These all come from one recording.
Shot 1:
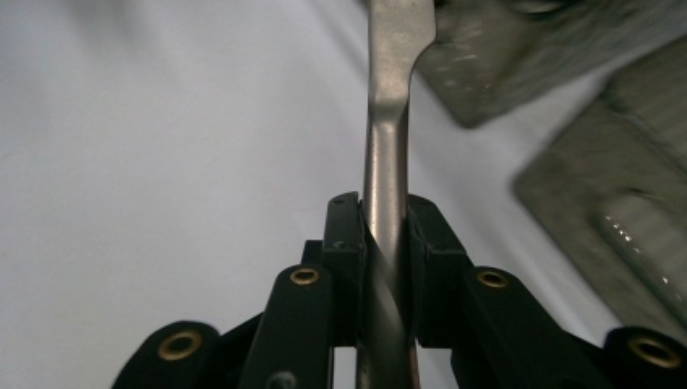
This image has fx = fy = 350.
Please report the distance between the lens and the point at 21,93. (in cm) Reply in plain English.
20.7 cm, roughly.
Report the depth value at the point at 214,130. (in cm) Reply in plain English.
19.6 cm from the camera.
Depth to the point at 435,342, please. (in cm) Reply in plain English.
Its depth is about 7.4 cm.
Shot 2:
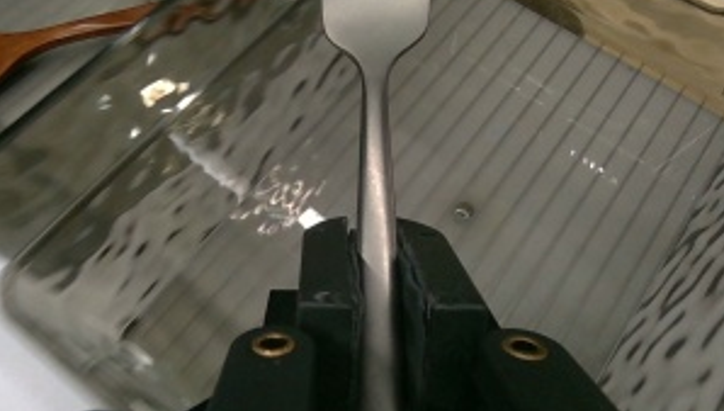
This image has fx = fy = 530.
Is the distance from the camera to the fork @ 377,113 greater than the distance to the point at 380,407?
Yep
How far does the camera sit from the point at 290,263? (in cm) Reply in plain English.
The camera is 20.6 cm from the point at 290,263.
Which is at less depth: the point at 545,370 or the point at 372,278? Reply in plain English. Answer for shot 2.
Going with the point at 545,370.
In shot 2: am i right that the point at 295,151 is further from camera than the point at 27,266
Yep
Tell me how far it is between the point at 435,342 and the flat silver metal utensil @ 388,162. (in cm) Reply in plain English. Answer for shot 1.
Close to 4.5 cm.
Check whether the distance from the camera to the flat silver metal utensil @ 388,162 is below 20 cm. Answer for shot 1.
Yep
